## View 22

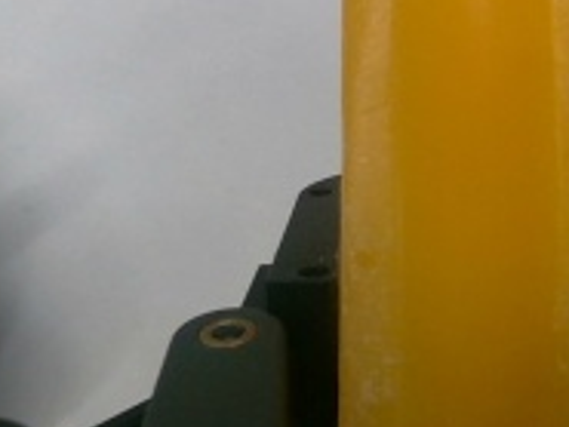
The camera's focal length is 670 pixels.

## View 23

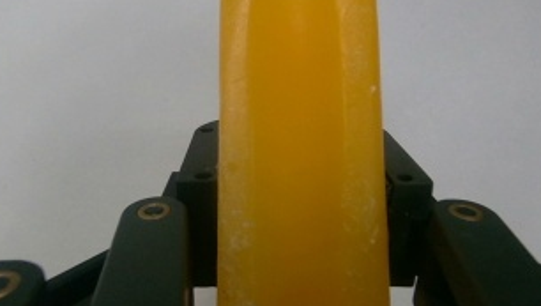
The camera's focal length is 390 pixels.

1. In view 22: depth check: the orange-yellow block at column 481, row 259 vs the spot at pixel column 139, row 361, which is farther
spot at pixel column 139, row 361
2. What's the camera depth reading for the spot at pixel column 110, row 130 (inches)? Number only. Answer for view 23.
7.1
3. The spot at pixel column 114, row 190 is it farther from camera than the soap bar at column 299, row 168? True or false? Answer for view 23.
true
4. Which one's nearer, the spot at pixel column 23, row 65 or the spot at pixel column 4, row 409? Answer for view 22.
spot at pixel column 4, row 409
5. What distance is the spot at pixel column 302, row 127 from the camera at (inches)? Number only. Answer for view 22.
9.2
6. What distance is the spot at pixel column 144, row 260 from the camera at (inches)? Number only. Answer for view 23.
2.5
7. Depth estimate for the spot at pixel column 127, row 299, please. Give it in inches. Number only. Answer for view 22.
8.6
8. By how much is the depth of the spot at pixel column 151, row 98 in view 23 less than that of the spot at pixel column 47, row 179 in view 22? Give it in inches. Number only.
1.9
